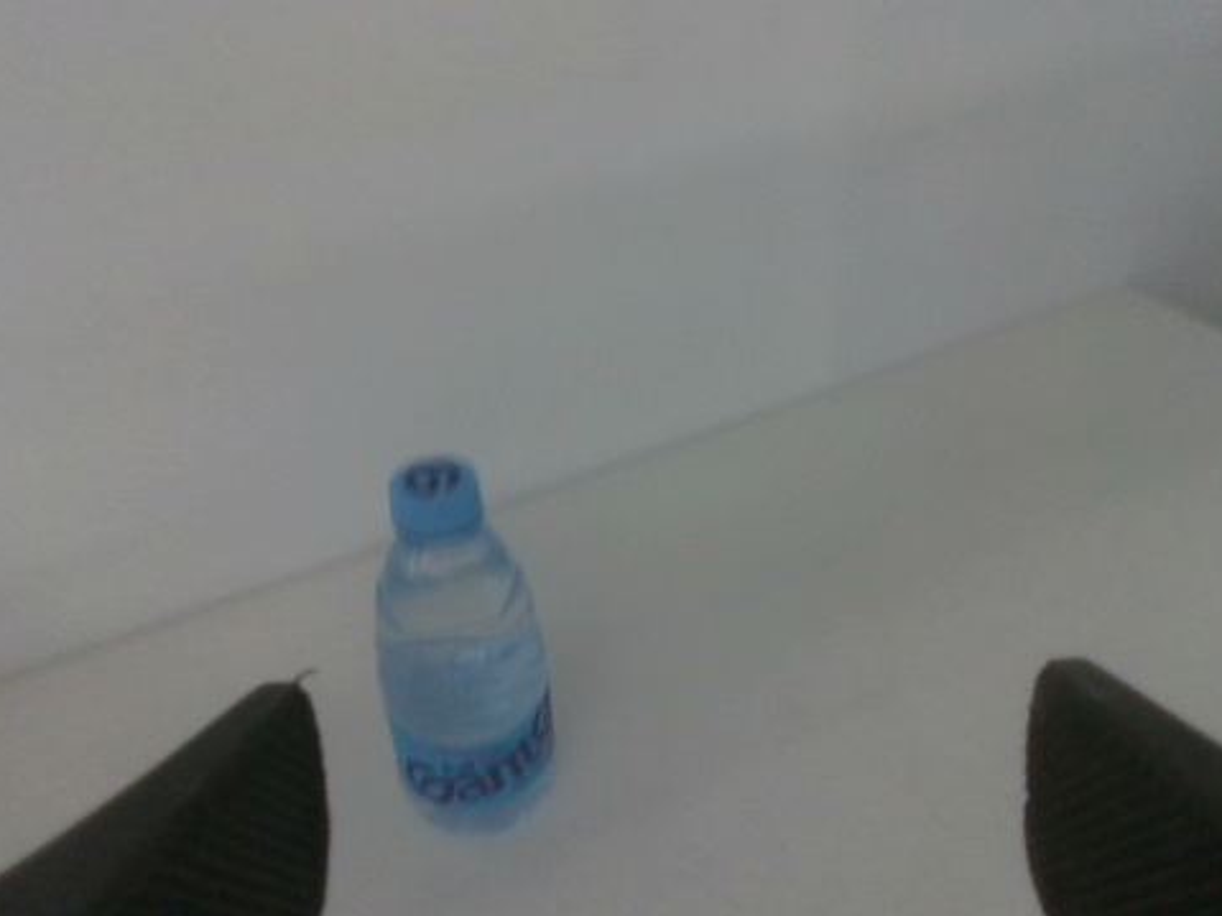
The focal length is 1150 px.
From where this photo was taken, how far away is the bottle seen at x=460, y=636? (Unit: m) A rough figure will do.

0.41 m, roughly.

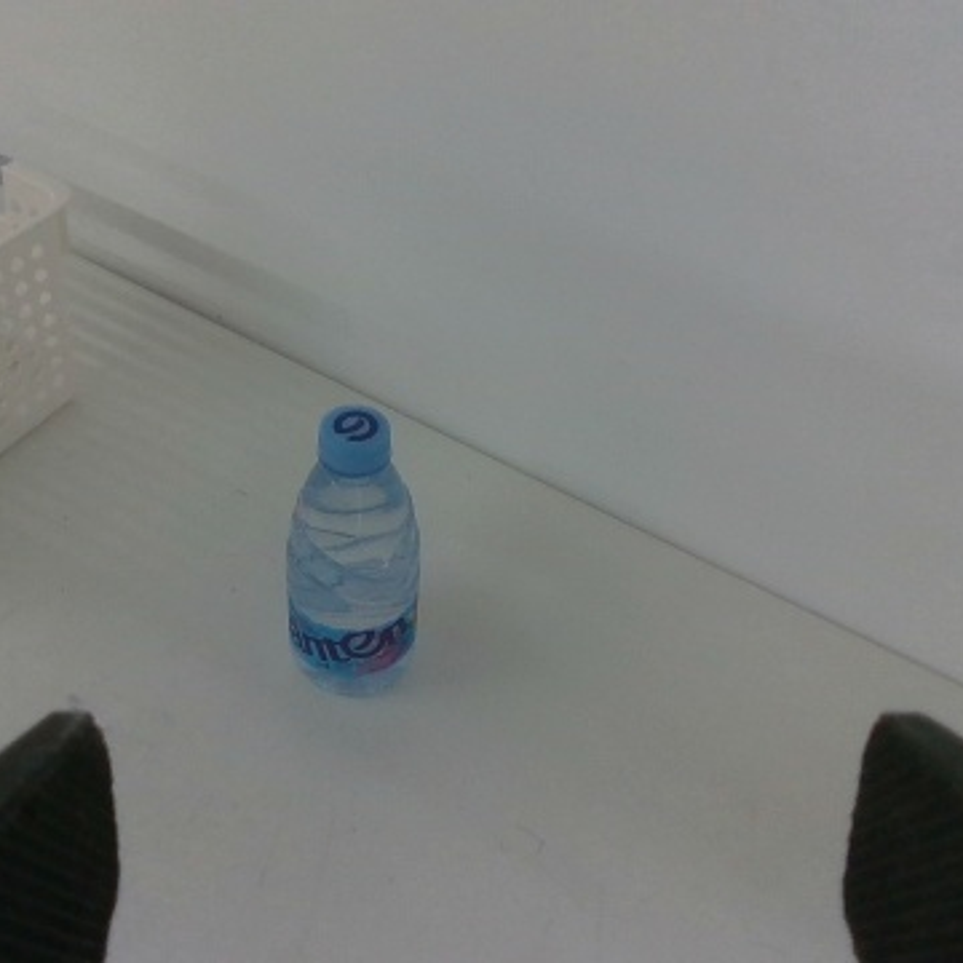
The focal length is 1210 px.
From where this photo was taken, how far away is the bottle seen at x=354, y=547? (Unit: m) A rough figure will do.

0.54 m, roughly.

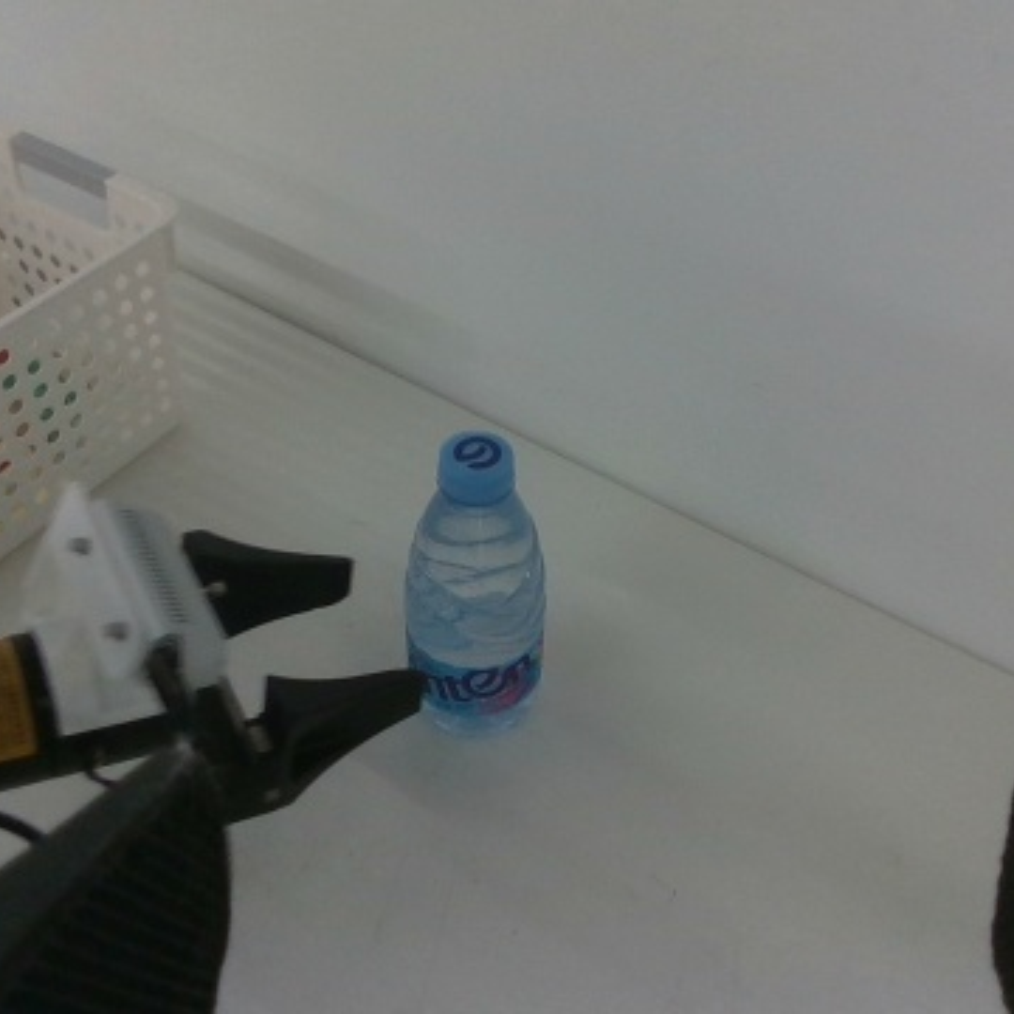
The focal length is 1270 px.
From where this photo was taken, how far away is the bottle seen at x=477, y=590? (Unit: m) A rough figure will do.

0.54 m, roughly.

